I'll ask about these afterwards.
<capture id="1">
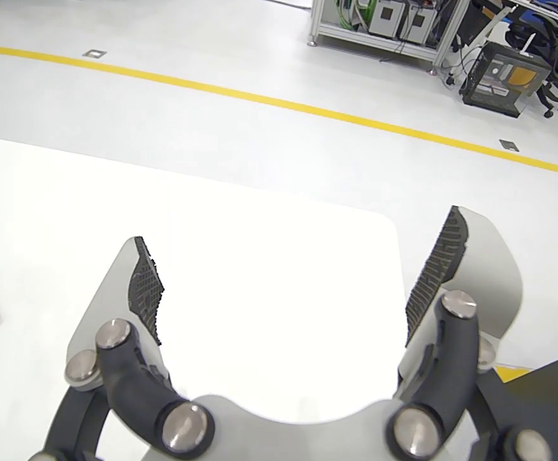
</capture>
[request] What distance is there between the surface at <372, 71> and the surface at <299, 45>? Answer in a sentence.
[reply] The real-world distance between the surface at <372, 71> and the surface at <299, 45> is approximately 67 centimeters.
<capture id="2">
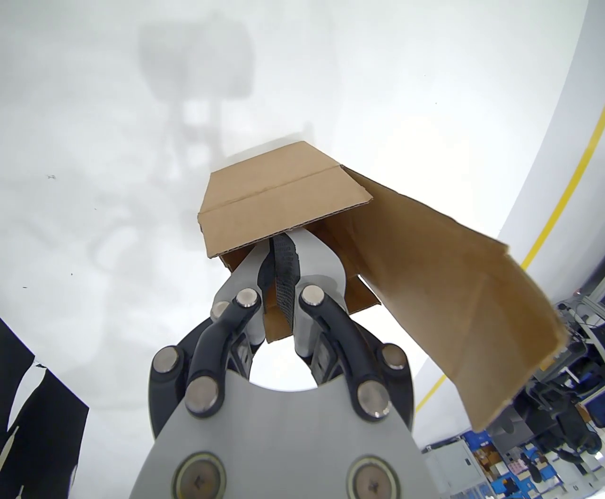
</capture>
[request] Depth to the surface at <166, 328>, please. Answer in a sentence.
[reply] In camera coordinates, the surface at <166, 328> has a depth of 27 centimeters.
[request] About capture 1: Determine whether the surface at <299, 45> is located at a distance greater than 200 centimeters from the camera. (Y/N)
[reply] Y
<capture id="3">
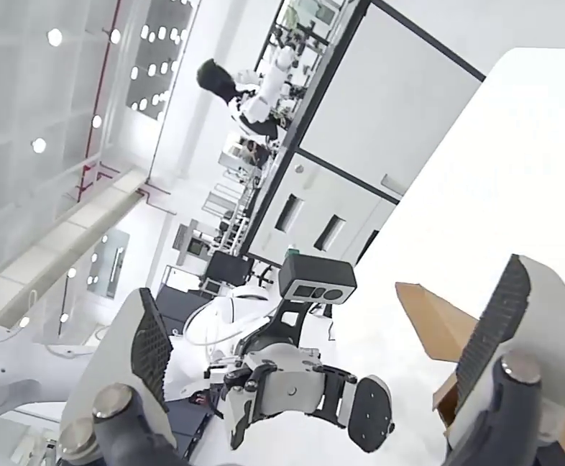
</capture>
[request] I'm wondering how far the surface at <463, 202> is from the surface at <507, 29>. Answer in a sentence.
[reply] The straight-line distance between the surface at <507, 29> and the surface at <463, 202> is 201 centimeters.
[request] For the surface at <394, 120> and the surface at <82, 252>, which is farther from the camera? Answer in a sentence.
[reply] For the surface at <394, 120> versus the surface at <82, 252>, the deeper object is the surface at <82, 252>.
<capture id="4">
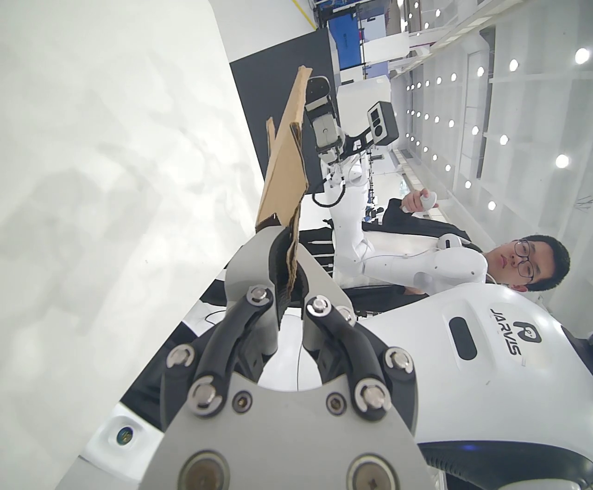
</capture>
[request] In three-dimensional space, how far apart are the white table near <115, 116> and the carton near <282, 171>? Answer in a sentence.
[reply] The Euclidean distance from the white table near <115, 116> to the carton near <282, 171> measures 36 centimeters.
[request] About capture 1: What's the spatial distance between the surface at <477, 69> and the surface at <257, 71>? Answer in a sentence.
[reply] Going straight from the surface at <477, 69> to the surface at <257, 71> covers 171 centimeters.
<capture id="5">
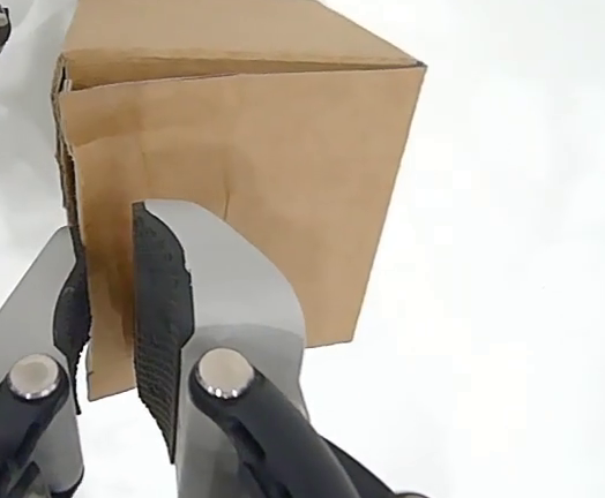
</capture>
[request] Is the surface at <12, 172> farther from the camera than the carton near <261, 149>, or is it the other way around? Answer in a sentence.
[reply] Between the surface at <12, 172> and the carton near <261, 149>, the greater distance from the camera belongs to the surface at <12, 172>.
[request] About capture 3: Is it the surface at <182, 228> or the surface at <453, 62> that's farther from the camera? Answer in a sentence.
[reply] Checking the surface at <182, 228> against the surface at <453, 62>, the farther from the camera turns out to be the surface at <182, 228>.
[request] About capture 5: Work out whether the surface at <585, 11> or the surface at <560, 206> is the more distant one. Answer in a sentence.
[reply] Between the surface at <585, 11> and the surface at <560, 206>, the greater distance from the camera belongs to the surface at <560, 206>.
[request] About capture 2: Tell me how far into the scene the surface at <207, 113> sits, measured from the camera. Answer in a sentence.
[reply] The camera is separated from the surface at <207, 113> by 16 centimeters.
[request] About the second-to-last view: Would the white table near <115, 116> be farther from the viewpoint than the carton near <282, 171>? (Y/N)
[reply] Y
